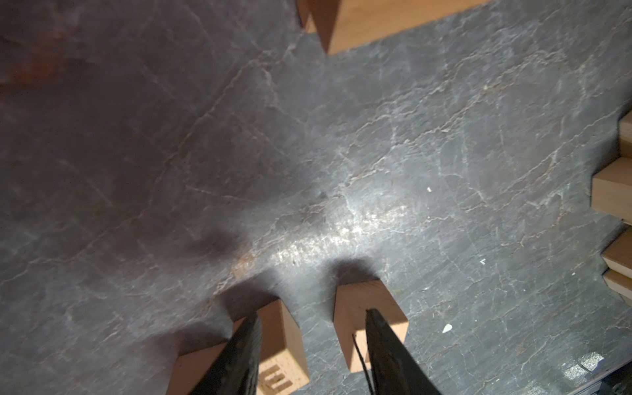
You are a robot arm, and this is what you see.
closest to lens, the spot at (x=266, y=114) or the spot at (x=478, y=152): the spot at (x=266, y=114)
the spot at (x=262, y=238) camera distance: 4.4 in
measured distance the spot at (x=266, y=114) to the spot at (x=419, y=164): 3.2 in
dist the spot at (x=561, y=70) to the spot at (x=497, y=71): 1.7 in
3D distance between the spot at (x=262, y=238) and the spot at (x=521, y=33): 6.1 in
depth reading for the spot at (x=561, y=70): 4.6 in
